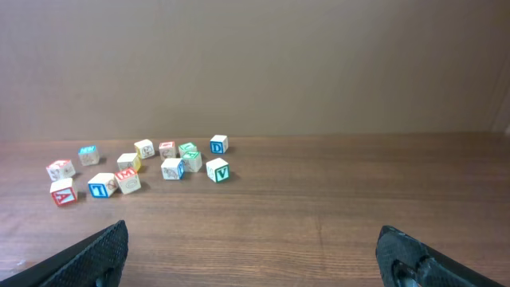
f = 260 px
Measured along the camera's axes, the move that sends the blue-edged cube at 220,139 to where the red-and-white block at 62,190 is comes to 23.9 cm left, 8.2 cm down and 13.5 cm back.
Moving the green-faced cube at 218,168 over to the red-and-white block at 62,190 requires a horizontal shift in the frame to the left.
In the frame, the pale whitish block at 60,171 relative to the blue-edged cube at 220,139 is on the left.
